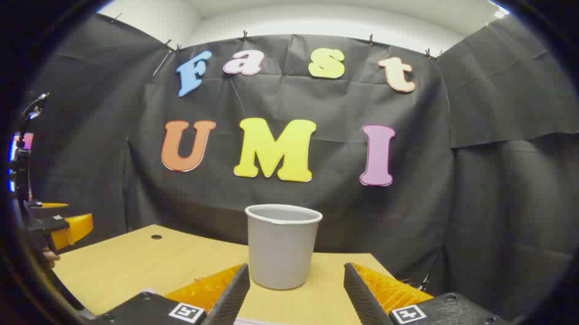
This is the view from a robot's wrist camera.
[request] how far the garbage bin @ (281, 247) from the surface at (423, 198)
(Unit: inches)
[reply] Looks like 27.4 in.
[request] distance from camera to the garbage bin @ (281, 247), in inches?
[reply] I'd estimate 16.7 in.
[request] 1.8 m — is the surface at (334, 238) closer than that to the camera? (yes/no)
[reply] yes
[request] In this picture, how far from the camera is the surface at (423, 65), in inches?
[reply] Roughly 31.2 in from the viewpoint.
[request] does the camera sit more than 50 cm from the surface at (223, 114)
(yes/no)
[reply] yes
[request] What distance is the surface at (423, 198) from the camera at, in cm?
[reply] Roughly 74.2 cm from the viewpoint.
